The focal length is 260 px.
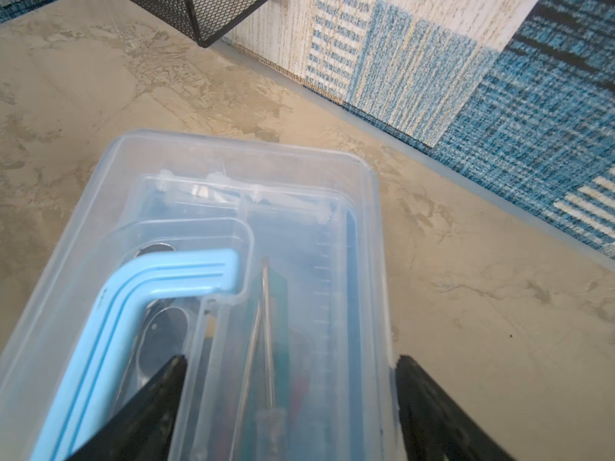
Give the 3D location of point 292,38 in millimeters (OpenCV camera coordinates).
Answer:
(-21, -240, 342)

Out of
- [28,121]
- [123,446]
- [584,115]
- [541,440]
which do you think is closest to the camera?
[123,446]

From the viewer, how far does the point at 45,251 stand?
0.22 meters

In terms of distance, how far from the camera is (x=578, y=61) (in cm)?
22.9

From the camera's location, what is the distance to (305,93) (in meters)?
0.36

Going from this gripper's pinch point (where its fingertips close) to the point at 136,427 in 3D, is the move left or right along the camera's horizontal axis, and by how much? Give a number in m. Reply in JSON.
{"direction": "left", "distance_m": 0.036}

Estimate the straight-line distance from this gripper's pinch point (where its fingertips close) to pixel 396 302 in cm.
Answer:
16.8

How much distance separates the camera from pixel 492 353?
0.23 m

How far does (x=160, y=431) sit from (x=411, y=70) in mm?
352

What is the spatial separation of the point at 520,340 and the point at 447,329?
0.06m

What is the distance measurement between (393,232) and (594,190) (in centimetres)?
20.9

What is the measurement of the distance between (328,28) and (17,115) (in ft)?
1.22

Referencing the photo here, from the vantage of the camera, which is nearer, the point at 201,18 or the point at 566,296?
the point at 201,18

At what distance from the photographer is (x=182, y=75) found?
1.095 ft

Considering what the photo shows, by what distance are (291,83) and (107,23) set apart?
292mm

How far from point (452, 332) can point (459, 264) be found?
64 millimetres

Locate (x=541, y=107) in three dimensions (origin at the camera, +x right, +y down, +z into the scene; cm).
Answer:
(22.2, -11.0, 26.1)

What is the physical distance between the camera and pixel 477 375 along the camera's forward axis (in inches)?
8.74

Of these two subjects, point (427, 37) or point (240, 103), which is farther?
point (240, 103)

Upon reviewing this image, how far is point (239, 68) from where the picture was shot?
0.35m

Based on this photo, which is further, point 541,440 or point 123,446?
point 541,440

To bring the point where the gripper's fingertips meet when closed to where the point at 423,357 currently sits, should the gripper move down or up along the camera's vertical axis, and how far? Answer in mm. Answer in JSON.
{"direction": "down", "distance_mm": 49}

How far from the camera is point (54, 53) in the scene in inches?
12.76

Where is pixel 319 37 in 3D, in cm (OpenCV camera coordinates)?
(1.4, -22.6, 32.4)

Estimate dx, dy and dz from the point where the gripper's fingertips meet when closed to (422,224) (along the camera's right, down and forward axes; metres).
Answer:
(0.125, -0.055, 0.183)

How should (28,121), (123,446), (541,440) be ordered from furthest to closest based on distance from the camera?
1. (28,121)
2. (541,440)
3. (123,446)

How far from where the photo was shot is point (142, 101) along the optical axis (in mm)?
306
